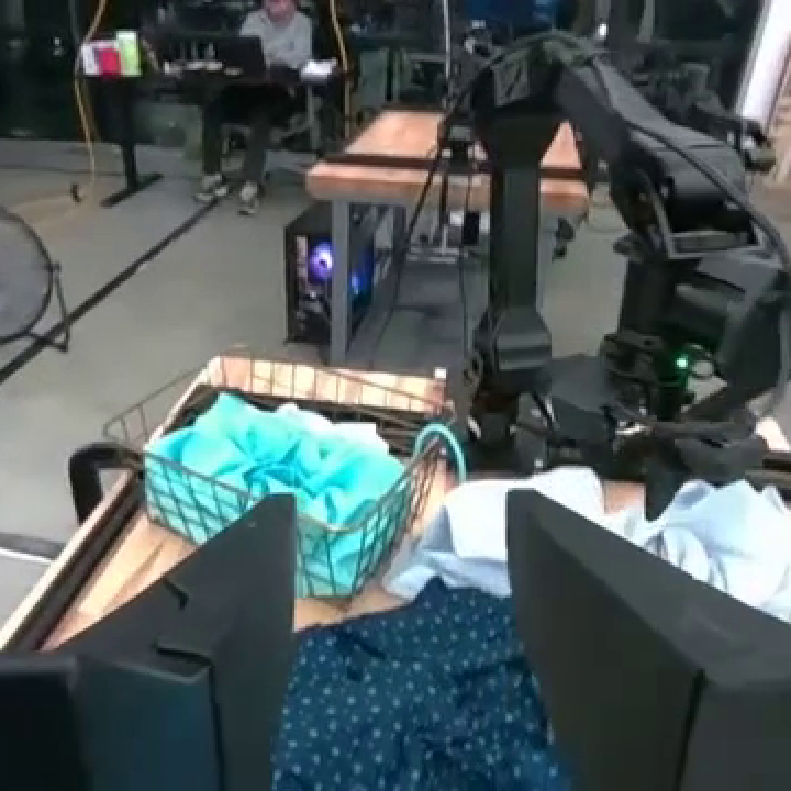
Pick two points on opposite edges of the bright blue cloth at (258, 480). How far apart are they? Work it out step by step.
Actual size ≈ 24.1 cm
Endpoints: (164, 435), (388, 543)
Size in pixels = √((388 - 164)² + (543 - 435)²) = 249 px
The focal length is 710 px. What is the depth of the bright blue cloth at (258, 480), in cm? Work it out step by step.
Depth = focal length · actual size / size in pixels = 710 · 24.1 / 249 = 68.7 cm
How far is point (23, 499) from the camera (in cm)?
210.9
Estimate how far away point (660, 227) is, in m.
0.559
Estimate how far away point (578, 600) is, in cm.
8.0
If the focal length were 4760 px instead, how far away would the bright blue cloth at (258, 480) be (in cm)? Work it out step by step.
Depth = focal length · actual size / size in pixels = 4760 · 24.1 / 249 = 460.7 cm
